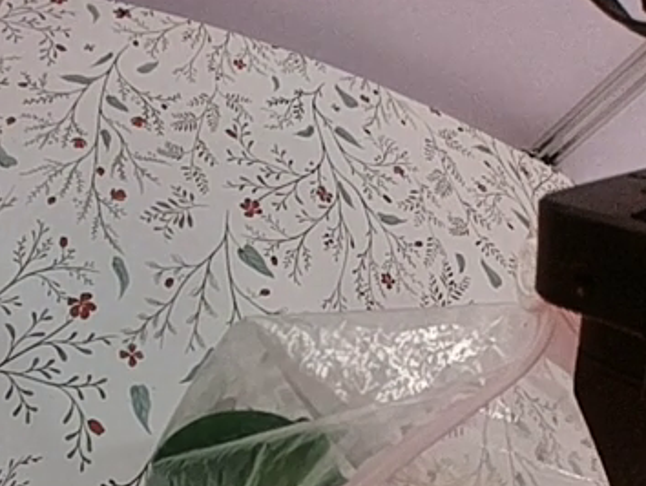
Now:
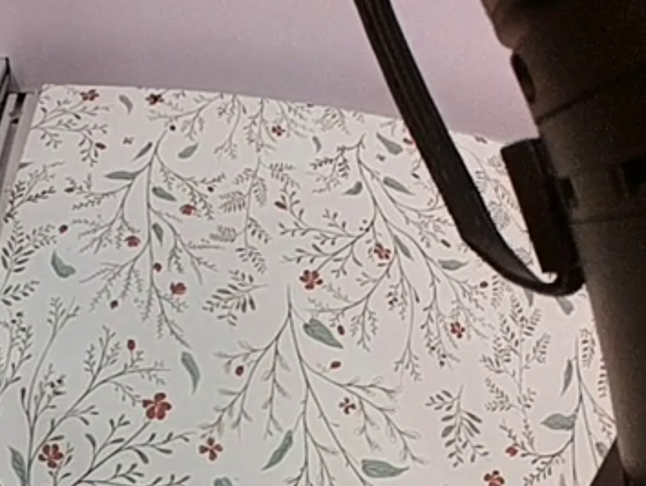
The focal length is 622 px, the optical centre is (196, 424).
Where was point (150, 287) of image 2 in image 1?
[90, 189]
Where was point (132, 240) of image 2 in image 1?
[78, 141]
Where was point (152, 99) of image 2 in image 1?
[119, 13]
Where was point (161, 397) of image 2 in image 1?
[87, 297]
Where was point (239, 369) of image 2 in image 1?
[169, 282]
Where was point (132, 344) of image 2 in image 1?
[64, 241]
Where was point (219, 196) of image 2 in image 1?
[172, 114]
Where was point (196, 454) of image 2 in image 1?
[115, 357]
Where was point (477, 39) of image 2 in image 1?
[451, 16]
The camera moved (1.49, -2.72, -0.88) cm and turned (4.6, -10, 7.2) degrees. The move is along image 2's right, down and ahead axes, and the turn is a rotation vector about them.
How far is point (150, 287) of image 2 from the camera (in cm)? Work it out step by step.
Match in image 1: (90, 189)
Lens distortion: too large to triangulate
Estimated depth ~ 45.3 cm
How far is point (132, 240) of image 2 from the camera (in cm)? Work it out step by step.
Match in image 1: (78, 141)
Lens distortion: too large to triangulate
Estimated depth ~ 47.0 cm
